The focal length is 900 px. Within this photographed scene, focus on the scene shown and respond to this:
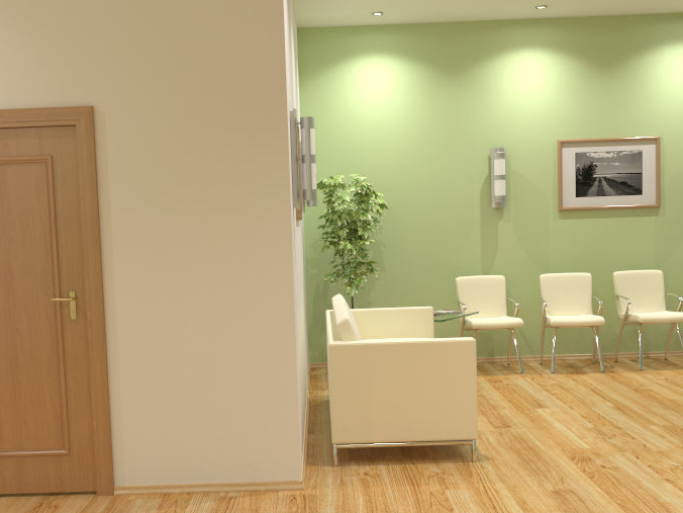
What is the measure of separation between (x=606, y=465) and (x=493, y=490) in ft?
2.73

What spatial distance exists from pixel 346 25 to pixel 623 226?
337 cm

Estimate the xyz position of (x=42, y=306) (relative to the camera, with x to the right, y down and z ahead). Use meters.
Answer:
(-1.63, 0.27, 4.82)

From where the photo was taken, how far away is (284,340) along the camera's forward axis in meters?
4.85

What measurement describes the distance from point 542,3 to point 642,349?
328 centimetres

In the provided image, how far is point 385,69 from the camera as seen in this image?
8.89m

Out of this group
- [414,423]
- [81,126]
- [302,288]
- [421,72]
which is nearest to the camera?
[81,126]

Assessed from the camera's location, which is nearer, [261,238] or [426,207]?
[261,238]

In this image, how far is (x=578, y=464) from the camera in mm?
5237

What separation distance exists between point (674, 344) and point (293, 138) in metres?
5.49

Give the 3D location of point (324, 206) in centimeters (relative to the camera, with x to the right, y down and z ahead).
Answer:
(-17, -49, 892)

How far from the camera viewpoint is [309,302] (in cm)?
896

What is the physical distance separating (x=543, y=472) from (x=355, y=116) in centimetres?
470

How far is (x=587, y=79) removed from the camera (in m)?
8.94

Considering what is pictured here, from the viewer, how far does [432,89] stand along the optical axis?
8911mm

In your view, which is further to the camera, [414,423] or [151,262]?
[414,423]

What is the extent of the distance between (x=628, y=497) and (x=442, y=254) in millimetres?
4563

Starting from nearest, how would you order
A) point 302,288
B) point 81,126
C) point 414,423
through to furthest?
1. point 81,126
2. point 414,423
3. point 302,288

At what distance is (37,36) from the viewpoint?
4.76 metres

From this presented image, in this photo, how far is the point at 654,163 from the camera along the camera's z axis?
899cm

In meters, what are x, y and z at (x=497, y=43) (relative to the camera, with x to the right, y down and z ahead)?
(1.51, -2.07, 8.90)

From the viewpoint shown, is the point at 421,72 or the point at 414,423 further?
the point at 421,72

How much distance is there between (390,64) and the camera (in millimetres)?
8887
